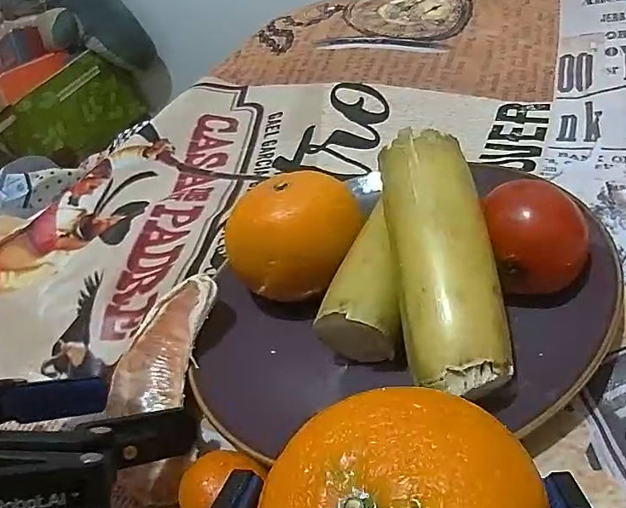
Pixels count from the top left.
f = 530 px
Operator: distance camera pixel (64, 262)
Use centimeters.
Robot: 35.1 centimetres
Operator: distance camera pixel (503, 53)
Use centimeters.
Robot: 44.0 centimetres
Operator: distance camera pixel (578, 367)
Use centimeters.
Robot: 15.9 centimetres
